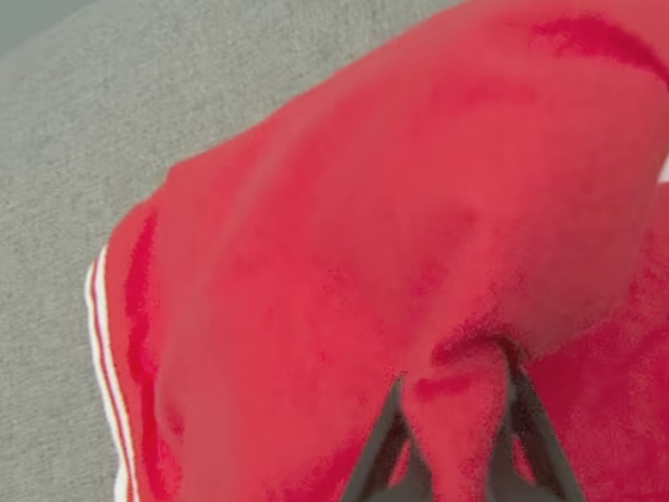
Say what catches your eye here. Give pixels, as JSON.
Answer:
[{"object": "garment", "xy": [523, 160]}]

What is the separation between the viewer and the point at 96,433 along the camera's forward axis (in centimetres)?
25.0

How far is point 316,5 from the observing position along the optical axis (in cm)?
26.0

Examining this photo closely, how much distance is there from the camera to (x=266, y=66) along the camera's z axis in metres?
0.261

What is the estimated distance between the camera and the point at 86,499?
245 millimetres

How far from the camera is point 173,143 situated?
268mm

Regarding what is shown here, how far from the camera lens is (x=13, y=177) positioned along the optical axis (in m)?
0.295

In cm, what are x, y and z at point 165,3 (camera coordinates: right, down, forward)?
(-5.9, -8.8, 29.0)

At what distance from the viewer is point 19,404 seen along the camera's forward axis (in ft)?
0.874

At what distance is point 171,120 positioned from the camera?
0.890 ft
